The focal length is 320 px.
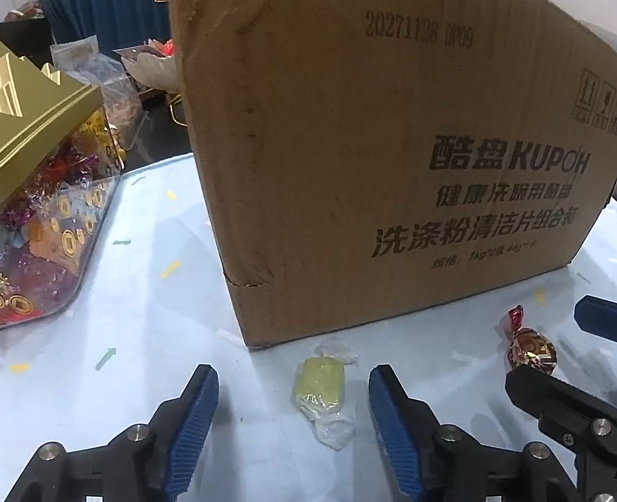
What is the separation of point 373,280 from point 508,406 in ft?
0.287

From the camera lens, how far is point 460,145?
3.55 inches

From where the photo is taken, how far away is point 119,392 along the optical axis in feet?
0.392

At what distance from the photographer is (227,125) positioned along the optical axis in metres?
0.071

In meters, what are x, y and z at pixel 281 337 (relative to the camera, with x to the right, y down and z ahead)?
(-0.012, 0.037, 0.135)

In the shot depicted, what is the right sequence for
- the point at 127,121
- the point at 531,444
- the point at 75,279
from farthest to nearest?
the point at 127,121 > the point at 75,279 > the point at 531,444

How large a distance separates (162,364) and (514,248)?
0.180 metres

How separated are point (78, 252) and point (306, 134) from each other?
18.2 centimetres

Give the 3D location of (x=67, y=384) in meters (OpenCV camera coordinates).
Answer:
(-0.122, 0.064, 0.119)

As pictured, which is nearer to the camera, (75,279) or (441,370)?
(441,370)

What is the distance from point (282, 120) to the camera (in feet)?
0.242

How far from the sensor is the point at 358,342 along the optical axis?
0.464 ft

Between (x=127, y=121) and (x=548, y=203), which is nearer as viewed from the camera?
(x=548, y=203)

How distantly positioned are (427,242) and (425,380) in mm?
60

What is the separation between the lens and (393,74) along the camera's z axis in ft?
0.234

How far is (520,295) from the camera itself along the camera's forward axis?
16.1cm

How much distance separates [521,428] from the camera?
0.340 ft

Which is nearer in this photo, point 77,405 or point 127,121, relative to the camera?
point 77,405

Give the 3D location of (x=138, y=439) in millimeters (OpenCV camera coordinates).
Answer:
(-44, 47, 63)

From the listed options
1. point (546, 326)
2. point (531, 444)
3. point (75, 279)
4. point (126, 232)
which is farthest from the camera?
point (126, 232)

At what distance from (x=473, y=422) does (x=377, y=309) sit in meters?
0.067

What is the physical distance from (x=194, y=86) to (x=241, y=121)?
0.57 inches

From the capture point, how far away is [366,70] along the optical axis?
0.069 m
